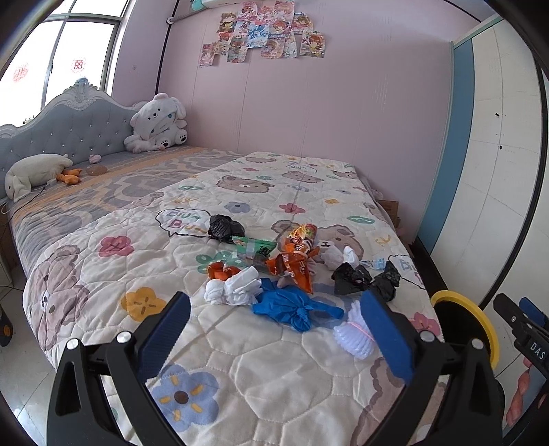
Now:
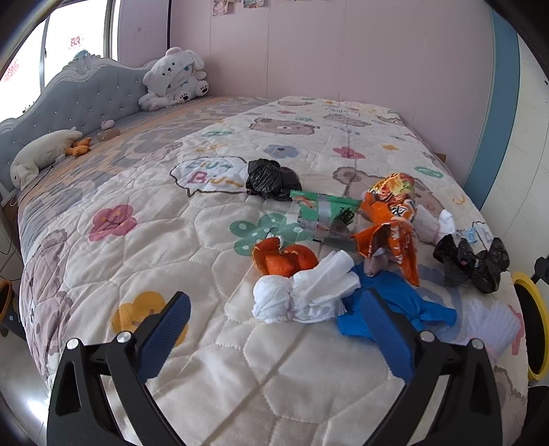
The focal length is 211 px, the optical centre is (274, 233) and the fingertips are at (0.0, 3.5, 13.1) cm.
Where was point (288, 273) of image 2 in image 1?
[225, 280]
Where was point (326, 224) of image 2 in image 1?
[250, 255]
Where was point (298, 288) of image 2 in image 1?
[227, 283]
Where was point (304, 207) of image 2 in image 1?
[239, 246]
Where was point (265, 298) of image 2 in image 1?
[210, 288]
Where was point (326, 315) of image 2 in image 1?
[243, 300]
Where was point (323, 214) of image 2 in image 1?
[249, 250]
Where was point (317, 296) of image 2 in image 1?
[236, 287]
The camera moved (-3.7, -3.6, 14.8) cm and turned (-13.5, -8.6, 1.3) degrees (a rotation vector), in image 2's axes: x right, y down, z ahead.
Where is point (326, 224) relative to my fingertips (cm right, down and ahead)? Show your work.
Same point in image 1: (250, 255)
Lens distortion: small
With the camera's turn undone = (250, 255) rotated by (13.5, 8.6, -1.3) degrees = (282, 205)
Disparity in x = 282 - 326 = -44 px
Pixels from centre = 282 - 274 = 8 px
Depth = (focal length × move right - pixels from centre × move ahead) / disparity = (211 × (-3.7) - 8 × 14.8) / (-44) = (-780.7 - 118.4) / (-44) = -899.1 / (-44) = 20.4 cm
Right of the camera = (x - centre x) × depth / focal length = (326 - 274) × 20.4 / 211 = 5.0 cm
Down from the camera = (y - centre y) × depth / focal length = (224 - 233) × 20.4 / 211 = -0.9 cm
Offset = (right, down, depth) - fingertips = (5.0, -0.9, 20.4) - (0.0, 3.5, 13.1) = (5.0, -4.4, 7.3) cm
Would closing now pinch that exact spot? no
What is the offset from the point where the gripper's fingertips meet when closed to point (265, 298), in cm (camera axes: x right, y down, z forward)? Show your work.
Same point in image 1: (210, 288)
Lens distortion: small
With the camera's turn undone = (210, 288) rotated by (13.5, 8.6, -1.3) degrees = (246, 237)
Disparity in y = 237 - 298 = -61 px
Pixels from centre = 237 - 233 = 4 px
Depth = (focal length × move down - pixels from centre × move ahead) / disparity = (211 × (-3.6) - 4 × 14.8) / (-61) = (-759.6 - 59.2) / (-61) = -818.8 / (-61) = 13.4 cm
Right of the camera ≈ -0.6 cm
Down from the camera ≈ 4.3 cm
Offset = (right, down, depth) - fingertips = (-0.6, 4.3, 13.4) - (0.0, 3.5, 13.1) = (-0.6, 0.8, 0.3) cm
Would closing now pinch that exact spot? yes
